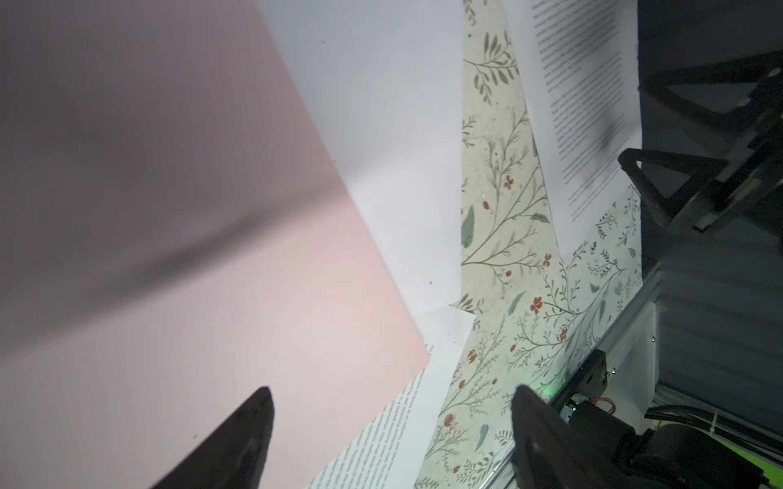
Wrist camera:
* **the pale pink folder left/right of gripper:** left
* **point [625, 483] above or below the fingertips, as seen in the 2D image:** below
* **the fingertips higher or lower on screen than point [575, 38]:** lower
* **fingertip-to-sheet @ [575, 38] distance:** 338 millimetres
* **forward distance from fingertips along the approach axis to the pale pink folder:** 67 millimetres
